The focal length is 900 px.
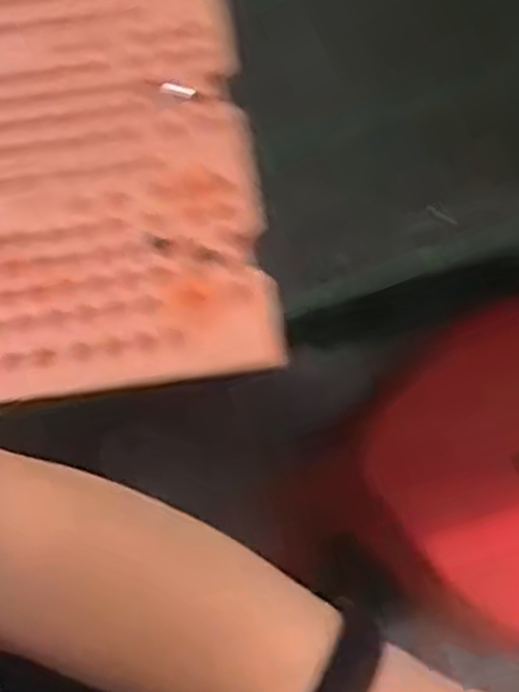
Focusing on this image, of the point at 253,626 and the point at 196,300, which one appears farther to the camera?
the point at 196,300

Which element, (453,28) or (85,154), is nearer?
(85,154)

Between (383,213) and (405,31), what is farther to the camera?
(405,31)

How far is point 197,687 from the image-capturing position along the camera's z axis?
352mm

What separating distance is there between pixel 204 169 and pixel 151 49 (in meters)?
0.11

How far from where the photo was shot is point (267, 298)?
0.54 metres

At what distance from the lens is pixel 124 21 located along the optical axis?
2.057ft

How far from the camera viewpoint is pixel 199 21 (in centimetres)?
63.5

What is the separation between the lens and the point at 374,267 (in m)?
0.58

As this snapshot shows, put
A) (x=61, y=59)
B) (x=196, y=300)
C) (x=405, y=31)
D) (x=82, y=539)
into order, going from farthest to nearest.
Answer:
(x=405, y=31) > (x=61, y=59) > (x=196, y=300) > (x=82, y=539)

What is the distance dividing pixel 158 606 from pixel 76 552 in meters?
0.04

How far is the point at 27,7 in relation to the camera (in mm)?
624

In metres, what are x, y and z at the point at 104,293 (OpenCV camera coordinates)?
(-0.095, -0.032, 0.547)

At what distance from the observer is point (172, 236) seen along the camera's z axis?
1.868 feet

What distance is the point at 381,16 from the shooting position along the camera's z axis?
78.7 cm

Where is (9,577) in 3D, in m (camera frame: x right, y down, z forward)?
(-0.095, 0.087, 0.339)

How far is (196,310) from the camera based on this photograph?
0.55 meters

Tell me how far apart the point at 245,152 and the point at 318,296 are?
4.16 inches

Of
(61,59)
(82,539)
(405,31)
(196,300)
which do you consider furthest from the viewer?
(405,31)

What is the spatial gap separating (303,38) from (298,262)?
0.907ft

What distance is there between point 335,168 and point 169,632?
13.19 inches

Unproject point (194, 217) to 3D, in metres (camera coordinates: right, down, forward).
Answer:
(-0.041, -0.082, 0.570)

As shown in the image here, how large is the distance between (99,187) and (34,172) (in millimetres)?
43
